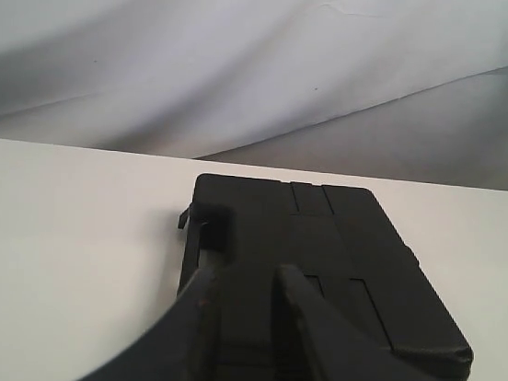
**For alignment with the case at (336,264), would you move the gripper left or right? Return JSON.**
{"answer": "right"}

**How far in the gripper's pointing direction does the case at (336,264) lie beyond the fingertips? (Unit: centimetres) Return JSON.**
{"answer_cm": 23.3}

